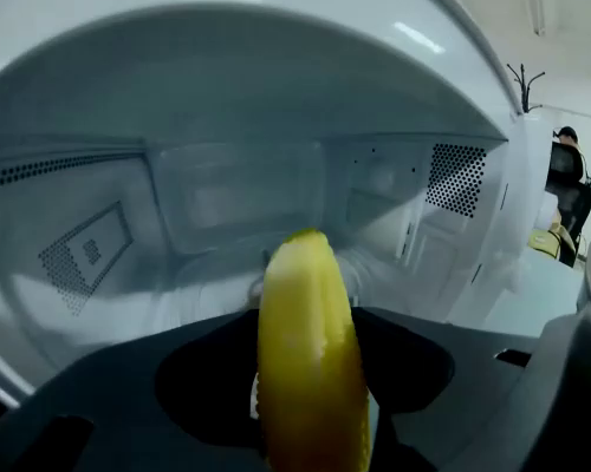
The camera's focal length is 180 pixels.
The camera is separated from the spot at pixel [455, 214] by 11.5cm.
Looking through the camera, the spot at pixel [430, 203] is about 13.5cm away.
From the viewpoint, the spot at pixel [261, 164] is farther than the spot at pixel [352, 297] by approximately 7.6cm.
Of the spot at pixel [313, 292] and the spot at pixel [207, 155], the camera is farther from the spot at pixel [207, 155].
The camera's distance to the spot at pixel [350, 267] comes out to 23.1cm.
